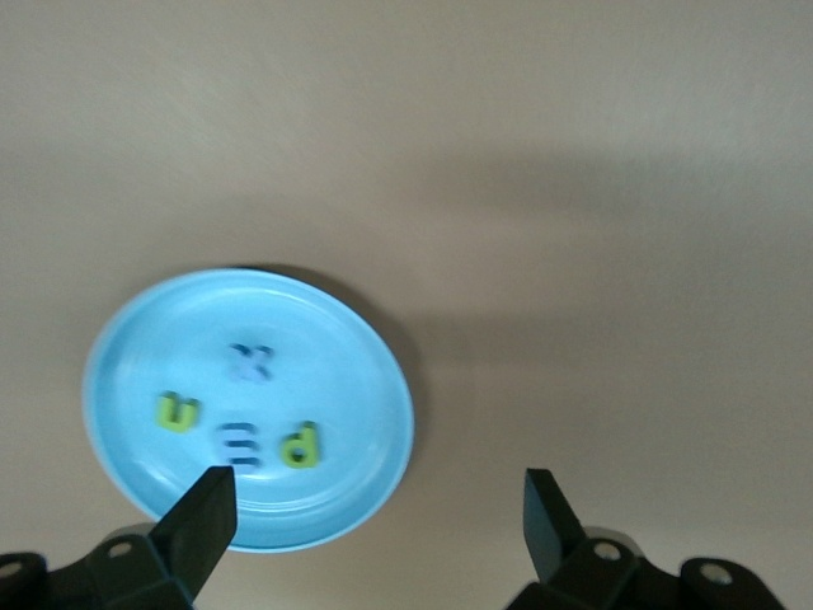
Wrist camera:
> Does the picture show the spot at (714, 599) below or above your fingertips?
The spot at (714, 599) appears below the fingertips in the picture.
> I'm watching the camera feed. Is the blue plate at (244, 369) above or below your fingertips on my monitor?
In the picture, the blue plate at (244, 369) is above the fingertips.
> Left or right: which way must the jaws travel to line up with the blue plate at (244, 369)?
My answer: left.
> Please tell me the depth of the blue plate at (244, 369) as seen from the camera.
I'd say 12 inches.
